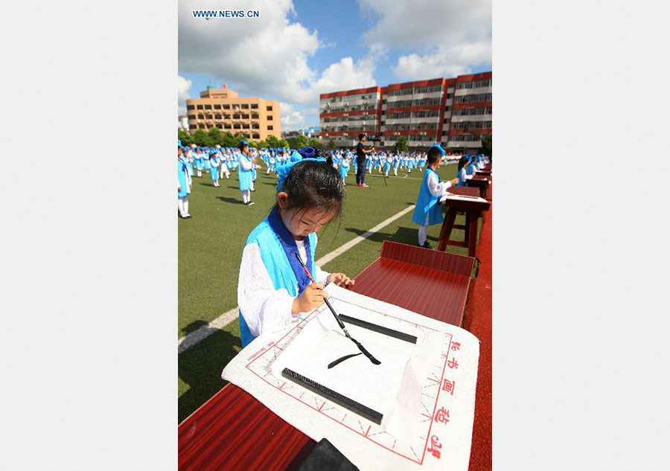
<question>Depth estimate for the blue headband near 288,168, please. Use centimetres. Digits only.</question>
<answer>88.1</answer>
